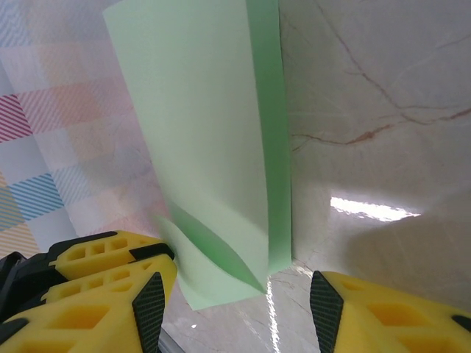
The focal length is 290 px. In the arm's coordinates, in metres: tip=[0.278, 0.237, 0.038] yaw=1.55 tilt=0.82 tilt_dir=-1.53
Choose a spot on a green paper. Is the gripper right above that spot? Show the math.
Green paper: pixel (207, 92)
Spot straight below the gripper: (290, 245)
Error right in the image ≈ -0.039 m
Error up in the image ≈ 0.052 m
Image right, in the arm's axes = (cos(yaw), sin(yaw)) = (cos(1.55), sin(1.55)) = (0.021, 1.000)
Image up, in the arm's axes = (-sin(yaw), cos(yaw)) = (-1.000, 0.021)
Move = error right × image right + error up × image up = -0.039 × (0.021, 1.000) + 0.052 × (-1.000, 0.021) = (-0.053, -0.038) m
Target = tip + move = (0.278, 0.237) + (-0.053, -0.038) = (0.225, 0.199) m
Distance to move = √((-0.053)² + (-0.038)²) = 0.065 m
Lined up (within 0.02 m)? 0.065 ≥ 0.02, so no
